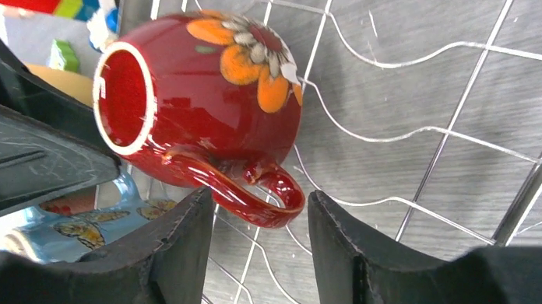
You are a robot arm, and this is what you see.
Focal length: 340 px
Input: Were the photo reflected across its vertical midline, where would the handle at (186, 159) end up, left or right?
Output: Right
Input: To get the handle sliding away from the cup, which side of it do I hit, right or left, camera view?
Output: Left
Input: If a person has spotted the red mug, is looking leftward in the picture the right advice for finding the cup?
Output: Yes
